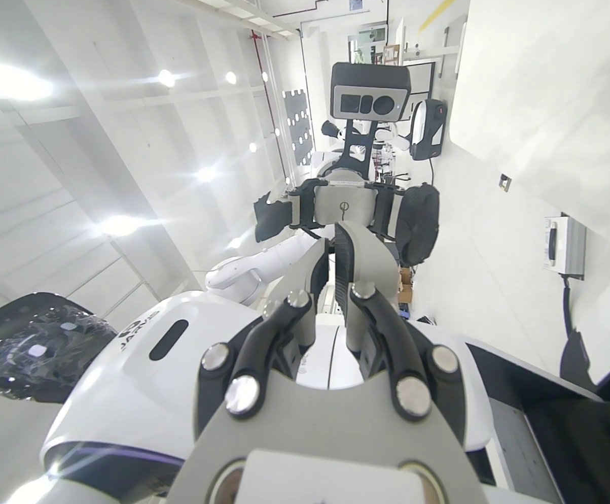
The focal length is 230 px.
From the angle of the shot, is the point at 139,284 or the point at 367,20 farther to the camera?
the point at 367,20

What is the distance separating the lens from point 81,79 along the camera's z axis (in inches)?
126.81

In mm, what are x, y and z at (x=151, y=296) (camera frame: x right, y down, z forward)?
(-2650, 744, 4432)

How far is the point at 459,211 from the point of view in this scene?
2.09m

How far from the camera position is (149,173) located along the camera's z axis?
4052 mm

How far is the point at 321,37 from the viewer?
18.144ft

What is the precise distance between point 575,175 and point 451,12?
11.513 feet

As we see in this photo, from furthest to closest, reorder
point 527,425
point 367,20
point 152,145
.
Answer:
point 367,20
point 152,145
point 527,425

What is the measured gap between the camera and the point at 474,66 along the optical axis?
373mm

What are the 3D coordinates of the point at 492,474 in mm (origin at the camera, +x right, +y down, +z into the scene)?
(218, 256, 255)

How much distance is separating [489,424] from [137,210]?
16.033 feet

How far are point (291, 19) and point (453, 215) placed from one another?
22.499ft

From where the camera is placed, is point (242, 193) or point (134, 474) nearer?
point (134, 474)

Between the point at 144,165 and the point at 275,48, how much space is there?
5095mm

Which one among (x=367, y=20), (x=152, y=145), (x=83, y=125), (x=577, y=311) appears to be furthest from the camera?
(x=367, y=20)

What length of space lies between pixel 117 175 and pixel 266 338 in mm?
4760

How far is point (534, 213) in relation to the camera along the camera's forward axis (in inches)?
42.60

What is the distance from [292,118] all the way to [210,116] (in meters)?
2.86

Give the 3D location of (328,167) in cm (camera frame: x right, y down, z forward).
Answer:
(3.1, -10.5, 27.0)

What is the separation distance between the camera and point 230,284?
0.58m

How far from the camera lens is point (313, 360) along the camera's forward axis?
33.0cm

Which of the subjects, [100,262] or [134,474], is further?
[100,262]

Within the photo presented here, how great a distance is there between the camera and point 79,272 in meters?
3.56
